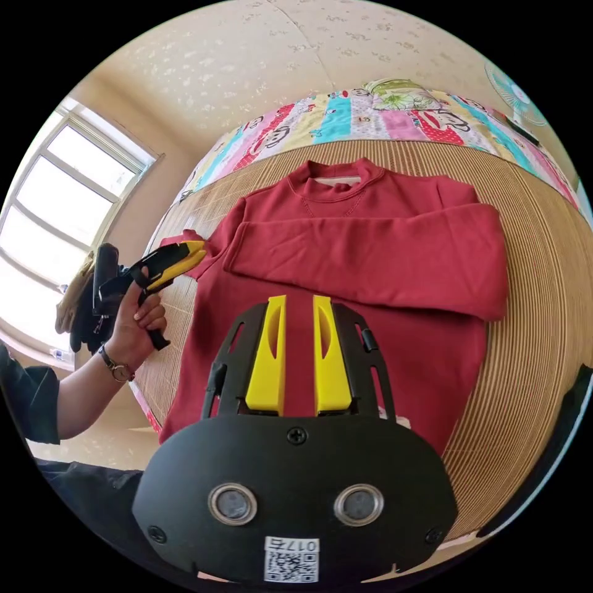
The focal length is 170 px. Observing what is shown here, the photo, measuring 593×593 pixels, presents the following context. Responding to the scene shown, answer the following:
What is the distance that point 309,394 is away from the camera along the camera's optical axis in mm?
232

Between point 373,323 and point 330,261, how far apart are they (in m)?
0.121

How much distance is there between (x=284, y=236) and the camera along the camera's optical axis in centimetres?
33.1

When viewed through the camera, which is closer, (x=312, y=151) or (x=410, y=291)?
(x=410, y=291)

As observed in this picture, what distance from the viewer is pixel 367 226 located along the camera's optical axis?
0.869 feet

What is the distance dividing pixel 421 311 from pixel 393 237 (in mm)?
124

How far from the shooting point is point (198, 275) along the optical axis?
403mm

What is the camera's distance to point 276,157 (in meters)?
0.482

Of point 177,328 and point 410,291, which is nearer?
point 410,291

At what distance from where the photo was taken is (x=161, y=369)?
42.1 centimetres

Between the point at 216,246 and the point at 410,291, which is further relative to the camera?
the point at 216,246

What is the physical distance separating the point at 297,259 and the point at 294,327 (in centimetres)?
11.9

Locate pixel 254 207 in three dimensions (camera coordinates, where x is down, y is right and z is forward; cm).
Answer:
(-24.9, -11.3, 40.6)

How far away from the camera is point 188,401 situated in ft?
1.013

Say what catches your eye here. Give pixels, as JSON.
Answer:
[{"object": "bamboo mat", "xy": [531, 346]}, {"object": "window", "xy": [55, 204]}, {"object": "cartoon-print sheet", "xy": [346, 117]}]

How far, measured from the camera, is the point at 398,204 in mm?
252

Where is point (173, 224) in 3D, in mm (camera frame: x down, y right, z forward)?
(-416, -658, 725)

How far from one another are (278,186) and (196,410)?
56.2 cm
